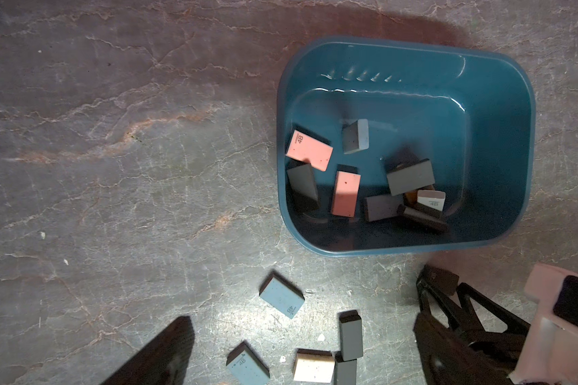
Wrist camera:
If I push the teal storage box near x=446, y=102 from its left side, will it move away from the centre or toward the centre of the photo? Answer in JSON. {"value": "away from the centre"}
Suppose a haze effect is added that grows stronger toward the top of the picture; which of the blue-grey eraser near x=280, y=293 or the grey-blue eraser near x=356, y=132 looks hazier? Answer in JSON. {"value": "the grey-blue eraser"}
